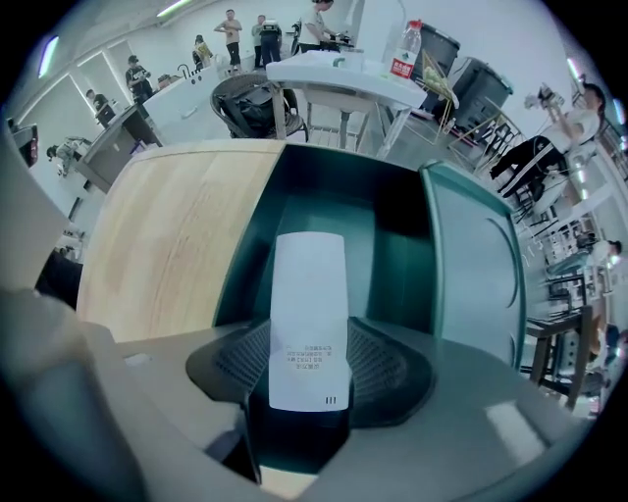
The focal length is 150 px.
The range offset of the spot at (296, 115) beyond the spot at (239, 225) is 60 centimeters.
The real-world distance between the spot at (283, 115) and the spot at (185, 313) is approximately 63 centimeters.
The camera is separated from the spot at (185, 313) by 11 centimeters.
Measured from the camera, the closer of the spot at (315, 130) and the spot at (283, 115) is the spot at (283, 115).
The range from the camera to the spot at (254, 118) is 59 centimeters.
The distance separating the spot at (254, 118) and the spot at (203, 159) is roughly 68 centimeters.
